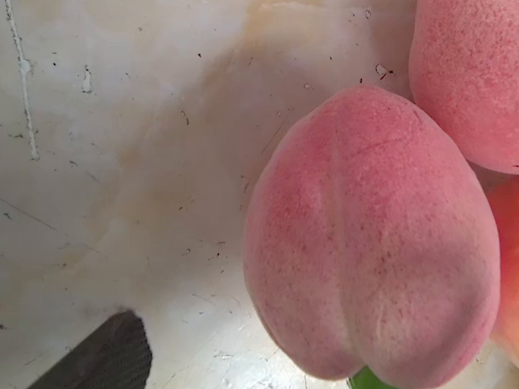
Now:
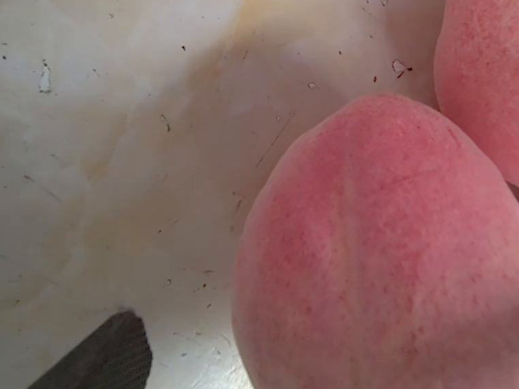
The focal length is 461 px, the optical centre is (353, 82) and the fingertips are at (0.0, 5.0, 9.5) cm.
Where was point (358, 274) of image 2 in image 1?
[341, 219]
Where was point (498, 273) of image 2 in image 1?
[449, 215]
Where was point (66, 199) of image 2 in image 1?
[104, 180]
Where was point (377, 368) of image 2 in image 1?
[356, 288]
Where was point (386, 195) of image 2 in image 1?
[362, 157]
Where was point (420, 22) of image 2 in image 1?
[400, 31]
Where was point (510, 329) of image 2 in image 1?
[458, 257]
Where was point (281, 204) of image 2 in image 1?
[282, 171]
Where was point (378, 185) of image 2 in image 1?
[356, 150]
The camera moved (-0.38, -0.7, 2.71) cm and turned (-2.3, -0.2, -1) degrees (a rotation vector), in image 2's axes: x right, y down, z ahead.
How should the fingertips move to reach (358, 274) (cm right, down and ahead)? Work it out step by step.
In image 1: (341, 219)
Lens distortion: small
With the camera's turn undone = (341, 219) rotated by (2.3, 0.2, 1) degrees = (341, 199)
Shift in y = 199 - 274 = -75 px
Pixels from centre = 199 - 82 = 117 px
Depth = (focal length × move down - pixels from centre × move ahead) / shift = (461 × (-0.7) - 117 × 2.71) / (-75) = (-322.7 - 317.07) / (-75) = -639.77 / (-75) = 8.5 cm
Right of the camera ≈ 0.1 cm
Down from the camera ≈ 3.4 cm
From the fingertips = (right, down, depth) - fingertips = (0.1, 3.4, 8.5) - (0.0, 5.0, 9.5) = (0.1, -1.6, -1.0) cm
Between the fingers? no
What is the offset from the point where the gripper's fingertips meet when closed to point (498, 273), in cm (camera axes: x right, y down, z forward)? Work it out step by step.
In image 1: (449, 215)
Lens distortion: small
With the camera's turn undone = (449, 215) rotated by (2.3, 0.2, 1) degrees = (447, 197)
Shift in y = 197 - 273 = -76 px
Pixels from centre = 197 - 82 = 115 px
Depth = (focal length × move down - pixels from centre × move ahead) / shift = (461 × (-0.7) - 115 × 2.71) / (-76) = (-322.7 - 311.65) / (-76) = -634.35 / (-76) = 8.3 cm
Right of the camera ≈ 2.6 cm
Down from the camera ≈ 3.3 cm
From the fingertips = (right, down, depth) - fingertips = (2.6, 3.3, 8.3) - (0.0, 5.0, 9.5) = (2.6, -1.7, -1.2) cm
Between the fingers? no
